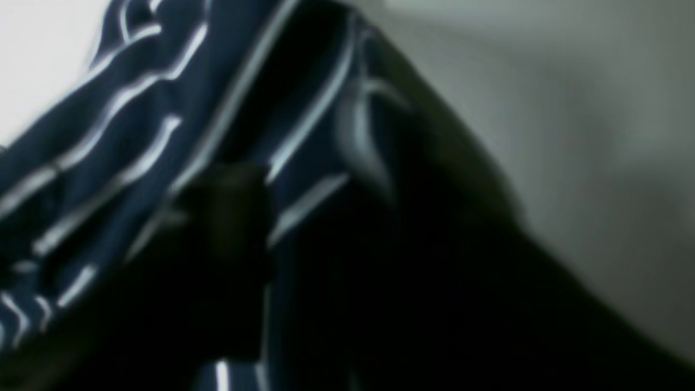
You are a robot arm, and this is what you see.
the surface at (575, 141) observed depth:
0.102 m.
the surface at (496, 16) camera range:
0.120 m.
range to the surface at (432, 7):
0.131 m.
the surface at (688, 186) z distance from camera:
0.089 m.
